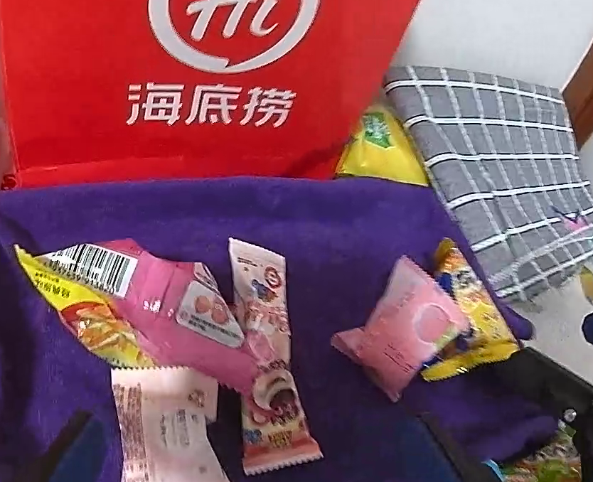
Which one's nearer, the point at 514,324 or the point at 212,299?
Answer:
The point at 212,299.
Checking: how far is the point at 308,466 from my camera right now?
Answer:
20.0 centimetres.
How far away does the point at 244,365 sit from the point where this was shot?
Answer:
16.6 centimetres.
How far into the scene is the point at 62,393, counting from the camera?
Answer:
18.4 centimetres.
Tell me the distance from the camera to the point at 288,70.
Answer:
23.3 centimetres.
